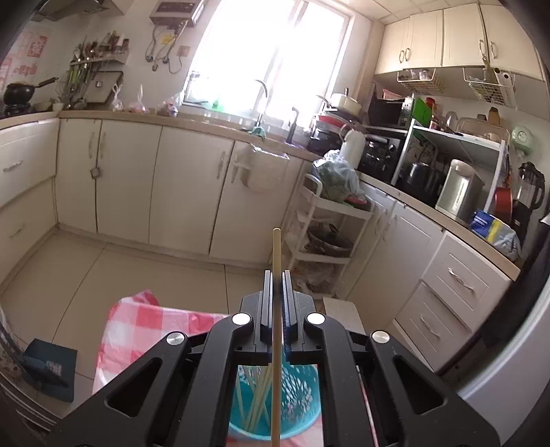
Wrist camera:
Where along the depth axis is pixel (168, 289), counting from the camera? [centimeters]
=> 95.3 centimeters
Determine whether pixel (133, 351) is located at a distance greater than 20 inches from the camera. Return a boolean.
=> false
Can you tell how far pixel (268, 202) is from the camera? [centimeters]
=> 112.5 centimeters
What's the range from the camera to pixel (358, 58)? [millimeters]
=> 1304 millimeters
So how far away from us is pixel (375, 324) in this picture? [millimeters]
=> 862 millimeters
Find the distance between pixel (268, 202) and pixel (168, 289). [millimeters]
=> 703 millimeters
